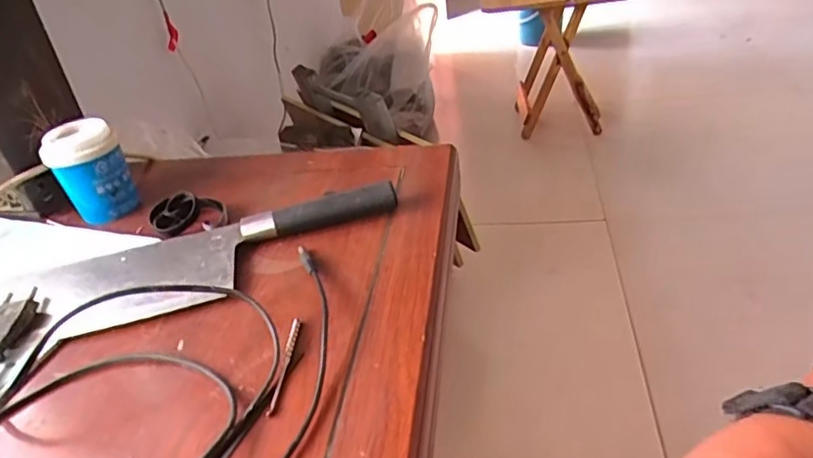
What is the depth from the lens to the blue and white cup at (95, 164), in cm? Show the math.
Edge pixels: (67, 122), (110, 222)
Real size across the line of sight ≈ 9.3 cm
Size in the image = √((110 − 67)² + (222 − 122)²) = 109 px
Focal length ≈ 590 px
Distance = focal length × real size ÷ size in the image = 590 × 9.3 ÷ 109 = 50.3 cm
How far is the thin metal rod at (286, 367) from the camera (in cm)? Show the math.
Edge pixels: (298, 319), (269, 416)
Real size across the line of sight ≈ 5.9 cm
Size in the image = √((298 − 269)² + (416 − 319)²) = 101 px
Distance = focal length × real size ÷ size in the image = 590 × 5.9 ÷ 101 = 34.5 cm
